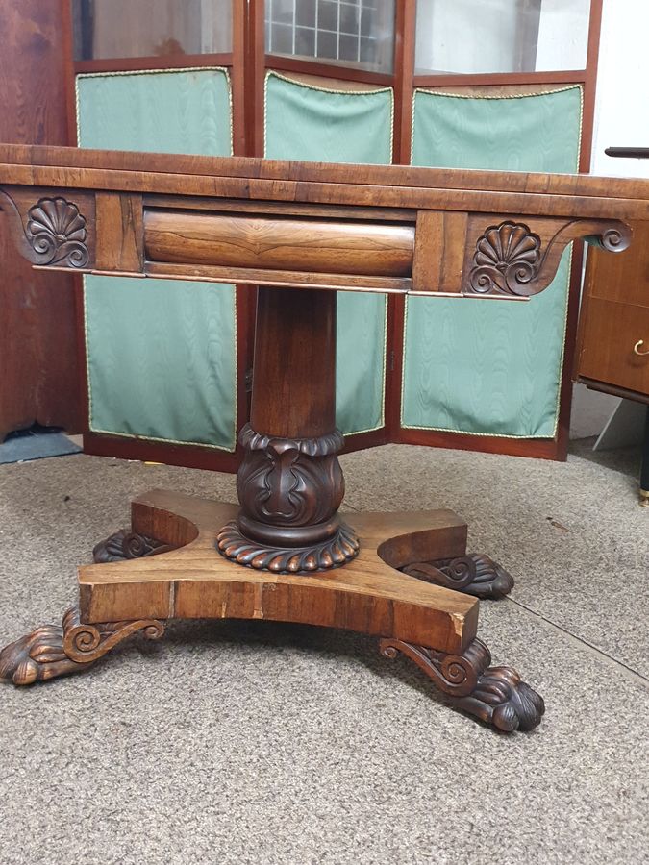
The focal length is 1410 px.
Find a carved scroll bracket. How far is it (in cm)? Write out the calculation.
Location: (532, 253)
Edge pixels: (464, 276), (624, 224)
Size in pixels = sqrt((624 - 464)^2 + (276 - 224)^2) = 168 px
Physical size ≈ 20.9 cm
Distance from the camera = focal length * physical size / size in pixels = 1410 * 20.9 / 168 = 175.4 cm
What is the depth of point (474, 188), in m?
1.732
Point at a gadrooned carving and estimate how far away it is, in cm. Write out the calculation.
Location: (289, 479)
Edge pixels: (237, 475), (343, 483)
Size in pixels = sqrt((343 - 237)^2 + (483 - 475)^2) = 106 px
Physical size ≈ 15.2 cm
Distance from the camera = focal length * physical size / size in pixels = 1410 * 15.2 / 106 = 202.2 cm
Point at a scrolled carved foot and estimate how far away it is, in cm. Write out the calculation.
Location: (477, 684)
Edge pixels: (386, 638), (540, 717)
Size in pixels = sqrt((540 - 386)^2 + (717 - 638)^2) = 173 px
Physical size ≈ 23.3 cm
Distance from the camera = focal length * physical size / size in pixels = 1410 * 23.3 / 173 = 189.9 cm
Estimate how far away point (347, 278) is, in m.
1.767
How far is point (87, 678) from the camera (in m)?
1.979
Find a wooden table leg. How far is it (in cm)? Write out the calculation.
Location: (292, 442)
Edge pixels: (288, 571), (296, 290)
Size in pixels = sqrt((296 - 288)^2 + (571 - 290)^2) = 281 px
Physical size ≈ 40.1 cm
Distance from the camera = focal length * physical size / size in pixels = 1410 * 40.1 / 281 = 201.2 cm
